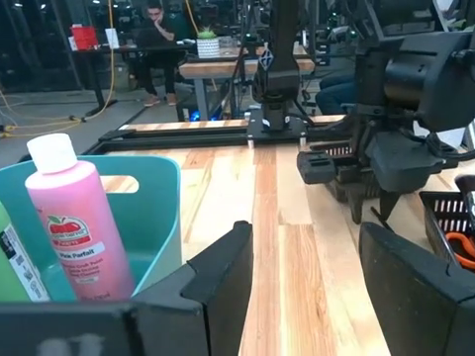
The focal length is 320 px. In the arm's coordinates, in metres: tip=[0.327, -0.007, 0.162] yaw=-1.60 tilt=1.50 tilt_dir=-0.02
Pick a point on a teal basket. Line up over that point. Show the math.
Teal basket: pixel (161, 214)
Spot straight below the gripper: below the picture
Error right in the picture ≈ -0.146 m
Error up in the picture ≈ 0.205 m
Picture right, in the arm's axes = (cos(yaw), sin(yaw)) = (cos(-1.60), sin(-1.60)) = (-0.029, -1.000)
Picture up, in the arm's axes = (-sin(yaw), cos(yaw)) = (1.000, -0.029)
Move = error right * picture right + error up * picture up = -0.146 * (-0.029, -1.000) + 0.205 * (1.000, -0.029) = (0.209, 0.140) m
Goal = tip + move = (0.327, -0.007) + (0.209, 0.140) = (0.536, 0.133) m
Distance to move = sqrt(0.209^2 + 0.140^2) = 0.252 m
Lined up to begin with (within 0.02 m)? 0.252 >= 0.02, so no
